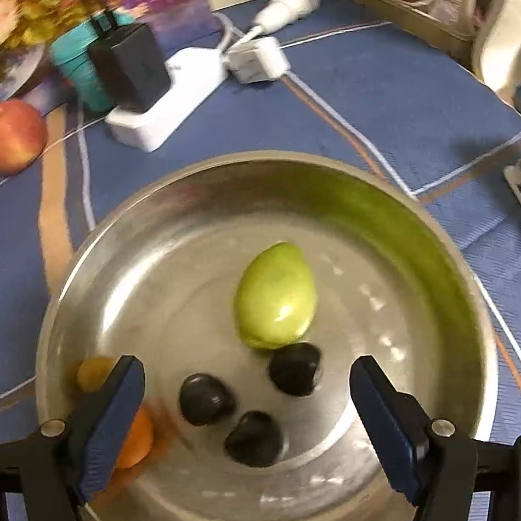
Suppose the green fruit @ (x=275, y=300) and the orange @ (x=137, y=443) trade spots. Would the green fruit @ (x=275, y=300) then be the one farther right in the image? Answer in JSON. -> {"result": "no"}
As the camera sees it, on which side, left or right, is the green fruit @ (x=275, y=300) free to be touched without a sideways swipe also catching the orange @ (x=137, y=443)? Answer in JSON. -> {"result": "right"}
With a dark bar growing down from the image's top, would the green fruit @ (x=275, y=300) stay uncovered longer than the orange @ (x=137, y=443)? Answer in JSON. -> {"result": "no"}
